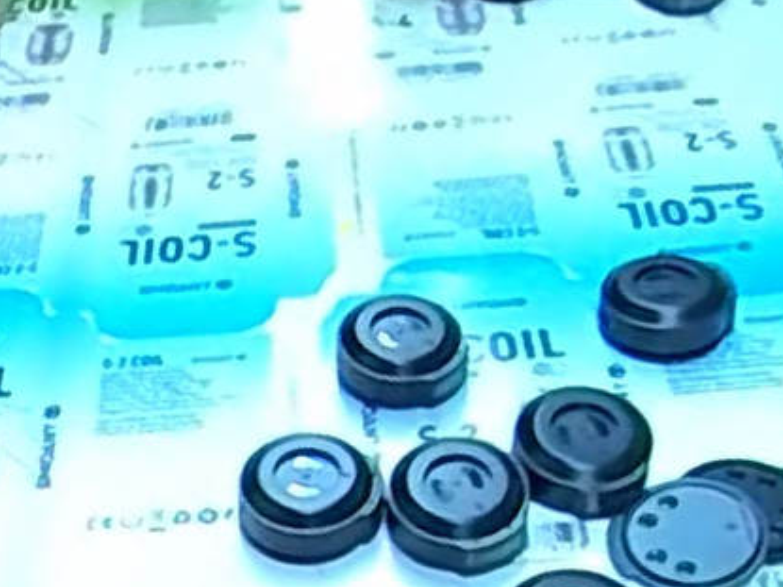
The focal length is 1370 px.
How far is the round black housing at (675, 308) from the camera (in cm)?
33.4
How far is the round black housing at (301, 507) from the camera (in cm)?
29.8
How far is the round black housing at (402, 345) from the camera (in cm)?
32.9
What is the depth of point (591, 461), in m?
0.295
